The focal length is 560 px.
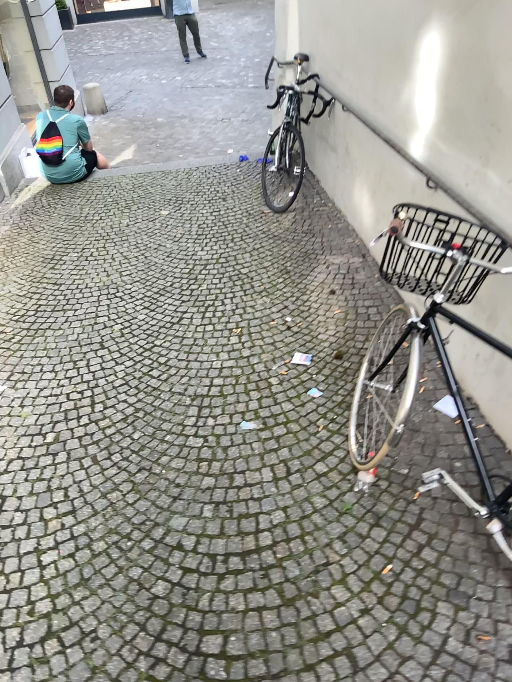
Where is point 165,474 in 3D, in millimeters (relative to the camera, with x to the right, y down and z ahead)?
(-378, 594, 2385)

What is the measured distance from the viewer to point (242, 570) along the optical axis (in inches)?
78.2

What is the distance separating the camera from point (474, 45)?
211 centimetres

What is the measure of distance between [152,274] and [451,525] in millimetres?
2585

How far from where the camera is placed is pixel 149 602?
1.92m

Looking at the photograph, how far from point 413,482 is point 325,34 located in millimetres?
3376

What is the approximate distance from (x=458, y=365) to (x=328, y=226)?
2023 mm

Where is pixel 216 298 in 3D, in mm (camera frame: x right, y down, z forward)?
(-245, -223, 3566)

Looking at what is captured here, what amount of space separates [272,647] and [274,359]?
1.48m

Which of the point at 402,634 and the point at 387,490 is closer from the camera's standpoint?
the point at 402,634

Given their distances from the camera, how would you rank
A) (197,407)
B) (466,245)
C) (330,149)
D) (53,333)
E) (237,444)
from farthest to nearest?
(330,149), (53,333), (197,407), (237,444), (466,245)

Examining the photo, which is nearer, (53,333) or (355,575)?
(355,575)

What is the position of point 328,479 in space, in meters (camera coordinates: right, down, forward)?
(0.29, 0.59, 2.28)

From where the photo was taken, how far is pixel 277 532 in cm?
210

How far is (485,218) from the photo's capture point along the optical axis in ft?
7.36

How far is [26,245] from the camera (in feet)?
14.5

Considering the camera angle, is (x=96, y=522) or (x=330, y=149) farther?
(x=330, y=149)

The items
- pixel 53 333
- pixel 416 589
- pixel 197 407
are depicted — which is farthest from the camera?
pixel 53 333

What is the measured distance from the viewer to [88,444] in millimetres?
2551

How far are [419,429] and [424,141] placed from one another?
1362mm

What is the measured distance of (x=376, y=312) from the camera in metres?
3.22

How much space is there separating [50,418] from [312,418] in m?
1.25

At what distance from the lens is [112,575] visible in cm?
201
